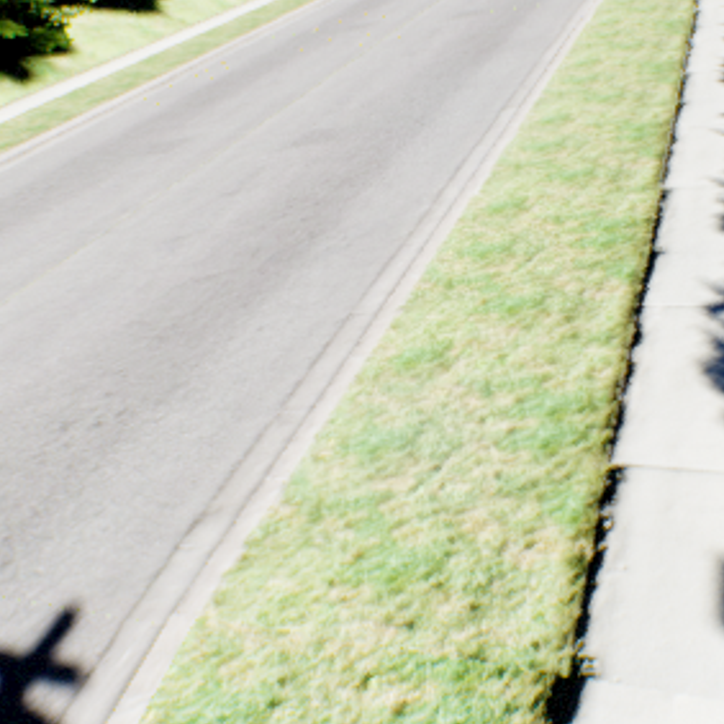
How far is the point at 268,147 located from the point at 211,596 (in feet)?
27.6

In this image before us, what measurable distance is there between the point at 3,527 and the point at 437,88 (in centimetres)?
955

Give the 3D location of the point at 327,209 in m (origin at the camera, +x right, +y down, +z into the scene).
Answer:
(-0.37, -1.79, 9.33)

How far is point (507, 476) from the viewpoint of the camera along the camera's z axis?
192 inches

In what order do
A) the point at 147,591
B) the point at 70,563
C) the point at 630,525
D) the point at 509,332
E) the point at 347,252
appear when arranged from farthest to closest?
1. the point at 347,252
2. the point at 509,332
3. the point at 70,563
4. the point at 147,591
5. the point at 630,525

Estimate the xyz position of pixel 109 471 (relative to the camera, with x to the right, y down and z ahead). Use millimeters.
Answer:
(-1710, 702, 6056)

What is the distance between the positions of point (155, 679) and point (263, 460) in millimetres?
1697

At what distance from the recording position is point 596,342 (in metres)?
5.77

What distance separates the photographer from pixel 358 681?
4.01m

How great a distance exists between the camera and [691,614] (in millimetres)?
3833

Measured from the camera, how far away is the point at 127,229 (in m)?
10.1

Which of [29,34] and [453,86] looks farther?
[29,34]

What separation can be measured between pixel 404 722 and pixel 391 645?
0.40 meters

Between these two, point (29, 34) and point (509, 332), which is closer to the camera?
point (509, 332)

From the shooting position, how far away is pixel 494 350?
19.6 feet

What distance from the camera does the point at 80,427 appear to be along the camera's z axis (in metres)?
6.61

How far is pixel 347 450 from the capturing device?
17.8 ft

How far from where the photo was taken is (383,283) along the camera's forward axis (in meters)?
7.51

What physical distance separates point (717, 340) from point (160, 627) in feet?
12.8

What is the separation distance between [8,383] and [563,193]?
5387 mm

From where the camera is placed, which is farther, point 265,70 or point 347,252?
point 265,70

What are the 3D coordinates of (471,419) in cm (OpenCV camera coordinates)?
(73, 35, 539)

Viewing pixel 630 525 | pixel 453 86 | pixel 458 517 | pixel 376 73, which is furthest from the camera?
pixel 376 73
